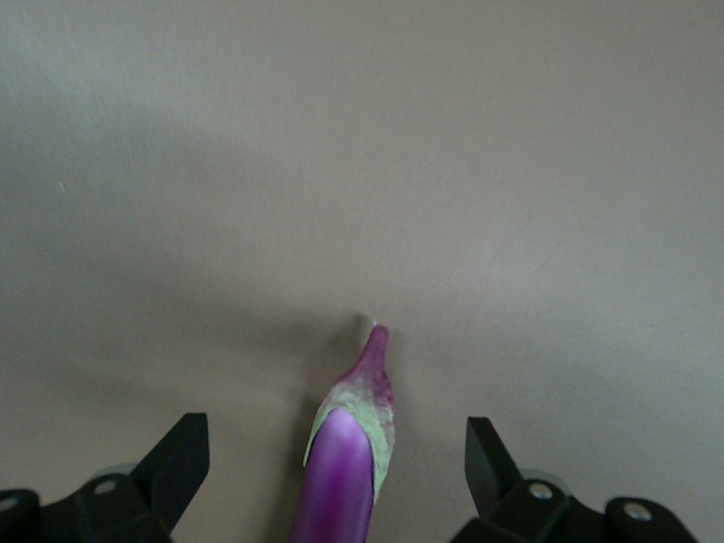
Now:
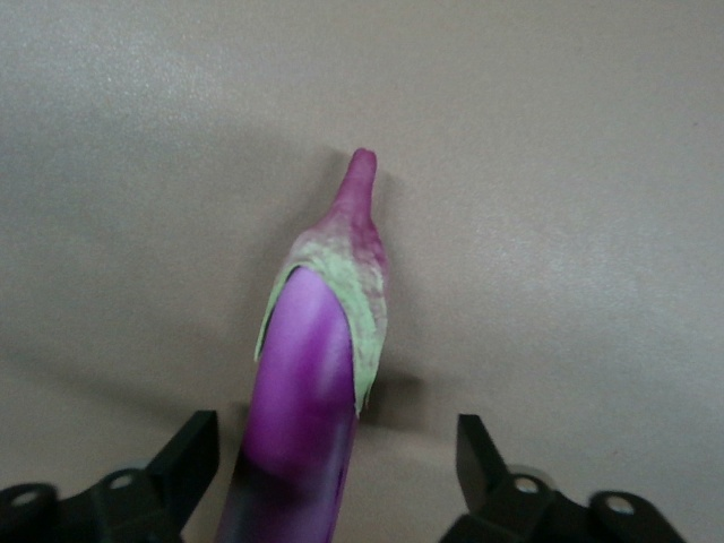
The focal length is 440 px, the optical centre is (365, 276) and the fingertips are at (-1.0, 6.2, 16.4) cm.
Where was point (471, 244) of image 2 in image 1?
[459, 373]
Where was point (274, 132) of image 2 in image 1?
[310, 305]
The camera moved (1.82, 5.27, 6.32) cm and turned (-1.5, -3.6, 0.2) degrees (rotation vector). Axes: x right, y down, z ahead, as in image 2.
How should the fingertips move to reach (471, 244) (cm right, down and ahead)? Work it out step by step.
Match in image 1: (459, 373)
Lens distortion: small
With the camera's turn undone = (459, 373) rotated by (1.5, 3.6, -0.2) degrees = (488, 362)
Shift in y = 362 - 244 = 118 px
Pixels from centre = 362 - 276 = 86 px
Depth = (focal length * move down - pixels from centre * move ahead) / shift = (440 * 5.27 - 86 * 6.32) / 118 = (2318.8 - 543.52) / 118 = 1775.28 / 118 = 15.0 cm
Right of the camera = (x - centre x) * depth / focal length = (471 - 365) * 15.0 / 440 = 3.6 cm
Down from the camera = (y - centre y) * depth / focal length = (244 - 276) * 15.0 / 440 = -1.1 cm
Offset = (right, down, depth) - fingertips = (3.6, -1.1, 15.0) - (-1.0, 6.2, 16.4) = (4.6, -7.3, -1.4) cm
Between the fingers? no
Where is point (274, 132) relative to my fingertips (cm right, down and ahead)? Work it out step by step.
Match in image 1: (310, 305)
Lens distortion: small
With the camera's turn undone = (310, 305) rotated by (1.5, 3.6, -0.2) degrees = (338, 293)
Shift in y = 293 - 132 = 161 px
Pixels from centre = 293 - 276 = 17 px
Depth = (focal length * move down - pixels from centre * move ahead) / shift = (440 * 5.27 - 17 * 6.32) / 161 = (2318.8 - 107.44) / 161 = 2211.36 / 161 = 13.7 cm
Right of the camera = (x - centre x) * depth / focal length = (274 - 365) * 13.7 / 440 = -2.8 cm
Down from the camera = (y - centre y) * depth / focal length = (132 - 276) * 13.7 / 440 = -4.5 cm
Offset = (right, down, depth) - fingertips = (-2.8, -4.5, 13.7) - (-1.0, 6.2, 16.4) = (-1.8, -10.7, -2.7) cm
Between the fingers? no
